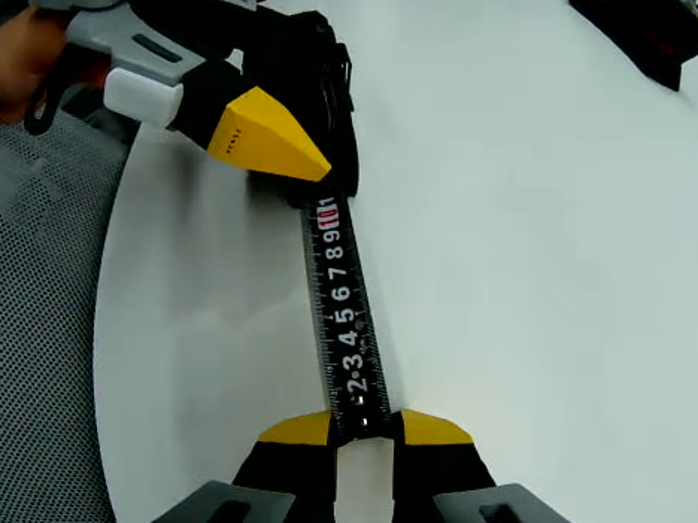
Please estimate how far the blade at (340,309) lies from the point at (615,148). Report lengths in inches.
I get 8.9 inches.
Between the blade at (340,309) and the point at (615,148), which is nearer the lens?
It looks like the blade at (340,309) is nearer.
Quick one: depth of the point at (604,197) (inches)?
I'd estimate 5.9 inches.
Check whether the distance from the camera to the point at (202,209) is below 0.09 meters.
no
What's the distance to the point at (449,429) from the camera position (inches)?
3.3 inches.
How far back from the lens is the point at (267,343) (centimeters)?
It's about 14.8 centimeters away.
